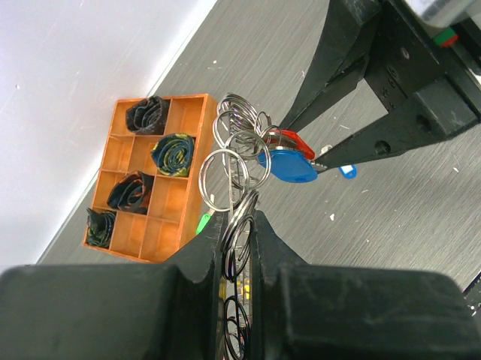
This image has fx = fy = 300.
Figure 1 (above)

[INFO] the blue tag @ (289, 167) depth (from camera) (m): 0.149
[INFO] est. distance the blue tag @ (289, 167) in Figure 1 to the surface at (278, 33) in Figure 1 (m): 0.541
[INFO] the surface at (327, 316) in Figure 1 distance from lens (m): 0.031
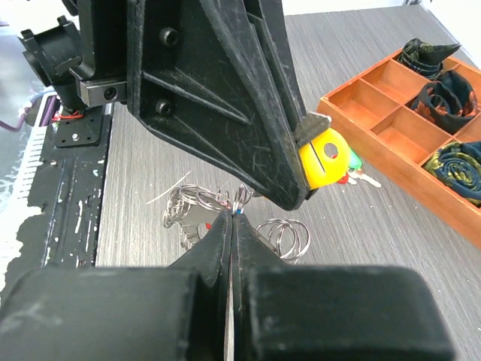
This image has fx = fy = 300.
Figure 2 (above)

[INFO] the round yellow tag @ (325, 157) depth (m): 0.103
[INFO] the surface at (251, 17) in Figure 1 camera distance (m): 0.637
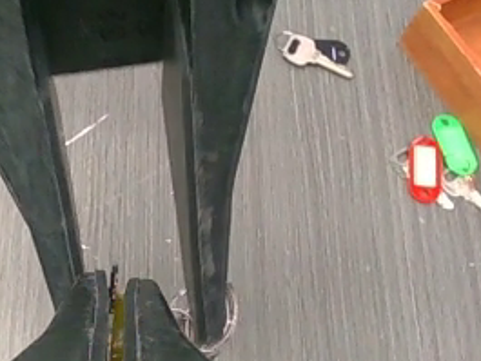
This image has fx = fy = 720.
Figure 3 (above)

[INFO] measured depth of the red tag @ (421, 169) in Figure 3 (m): 0.518
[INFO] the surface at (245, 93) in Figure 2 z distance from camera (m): 0.105
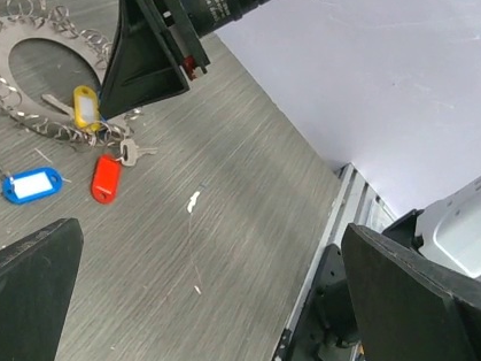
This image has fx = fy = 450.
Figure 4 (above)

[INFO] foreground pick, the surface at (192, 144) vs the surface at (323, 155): surface at (192, 144)
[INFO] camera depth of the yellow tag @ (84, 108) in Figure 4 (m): 0.392
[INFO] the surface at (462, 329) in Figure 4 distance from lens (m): 0.080
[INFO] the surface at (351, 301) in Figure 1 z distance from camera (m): 0.032
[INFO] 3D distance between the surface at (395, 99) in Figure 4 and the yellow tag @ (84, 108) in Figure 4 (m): 0.466
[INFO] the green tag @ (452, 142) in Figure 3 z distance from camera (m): 0.532
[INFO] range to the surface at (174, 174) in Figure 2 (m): 0.444
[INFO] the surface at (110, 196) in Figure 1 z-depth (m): 0.599
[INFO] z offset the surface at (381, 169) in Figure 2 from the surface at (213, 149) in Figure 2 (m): 0.312
